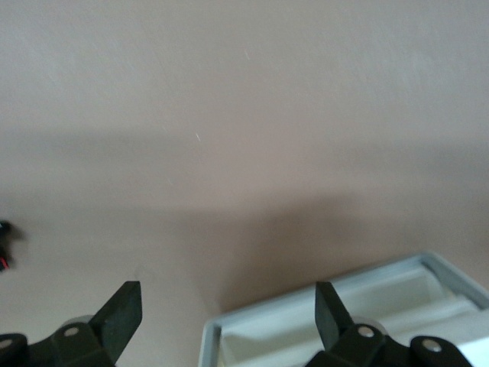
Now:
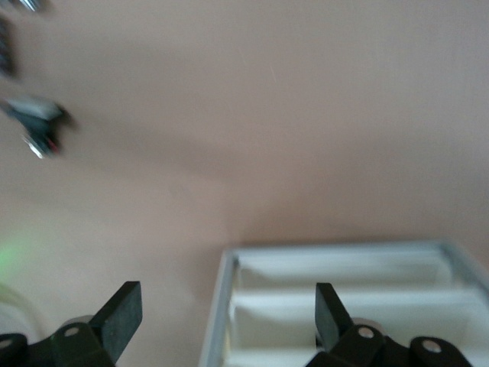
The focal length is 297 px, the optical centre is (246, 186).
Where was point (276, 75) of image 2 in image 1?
[203, 139]
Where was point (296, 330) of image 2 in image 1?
out of view
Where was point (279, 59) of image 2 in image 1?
[201, 124]
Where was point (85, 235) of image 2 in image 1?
hidden
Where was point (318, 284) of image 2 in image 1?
on the gripper
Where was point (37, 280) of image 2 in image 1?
out of view
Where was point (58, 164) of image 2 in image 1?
[15, 279]
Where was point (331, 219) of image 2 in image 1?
[303, 263]
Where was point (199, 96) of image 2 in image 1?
[137, 177]
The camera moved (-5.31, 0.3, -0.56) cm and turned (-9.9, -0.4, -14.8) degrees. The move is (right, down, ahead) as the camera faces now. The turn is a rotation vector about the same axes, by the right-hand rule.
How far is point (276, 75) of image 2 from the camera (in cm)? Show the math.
In image 1: (203, 139)
Lens distortion: small
Without the rotation = (203, 139) rotated by (9.9, 0.4, 14.8) degrees = (224, 75)
Parallax in x = 224 - 276 = -52 px
Pixels from centre = 224 - 246 = -22 px
Depth = (focal length * move right - pixels from centre * move ahead) / parallax = (297 * (-5.31) - (-22) * (-0.56)) / (-52) = (-1577.07 - 12.32) / (-52) = -1589.39 / (-52) = 30.6 cm
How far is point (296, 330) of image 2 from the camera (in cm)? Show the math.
In image 1: out of view, so can't triangulate
Depth: about 33.2 cm
